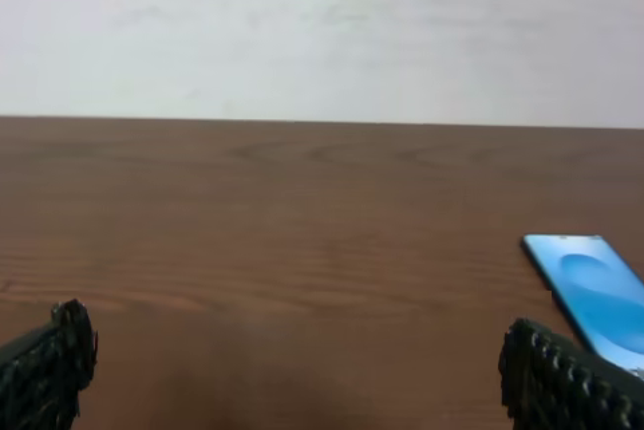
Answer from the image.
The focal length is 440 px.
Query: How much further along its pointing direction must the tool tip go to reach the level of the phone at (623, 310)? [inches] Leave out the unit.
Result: 6.9
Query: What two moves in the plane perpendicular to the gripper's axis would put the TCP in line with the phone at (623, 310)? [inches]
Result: right by 9.4, down by 5.8
